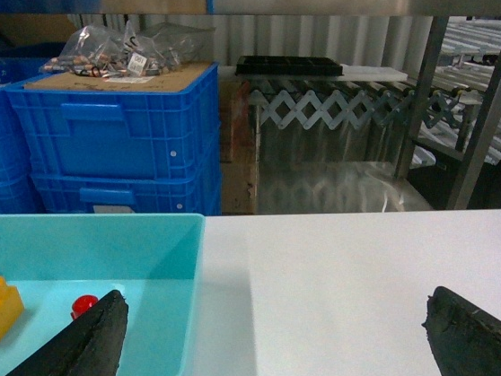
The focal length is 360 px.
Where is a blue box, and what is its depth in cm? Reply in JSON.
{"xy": [129, 135], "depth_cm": 63.2}
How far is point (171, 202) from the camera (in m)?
0.69
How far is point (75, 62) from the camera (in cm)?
78.5
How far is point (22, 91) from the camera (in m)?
0.61
